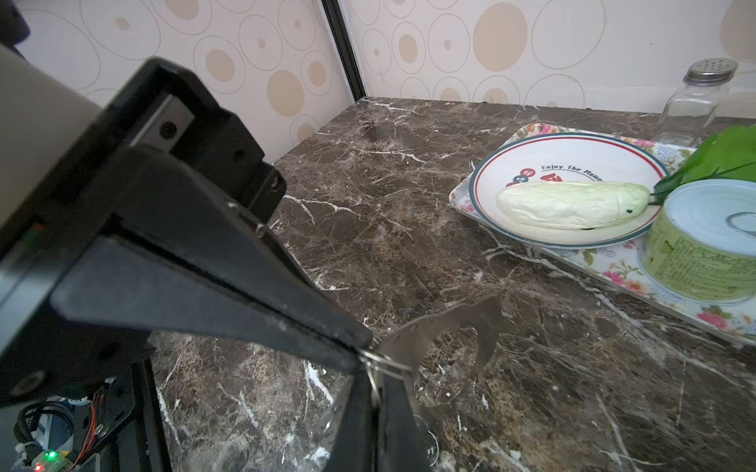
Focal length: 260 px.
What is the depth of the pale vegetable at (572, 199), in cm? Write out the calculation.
True size ≈ 4.5 cm
Opposite edges: (572, 229), (573, 182)
Size in pixels = √((573 − 572)² + (229 − 182)²) = 47 px
Depth = focal length × true size ÷ size in pixels = 260 × 4.5 ÷ 47 = 24.9 cm
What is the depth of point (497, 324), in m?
0.258
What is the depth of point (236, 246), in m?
0.076
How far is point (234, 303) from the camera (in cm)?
7.4
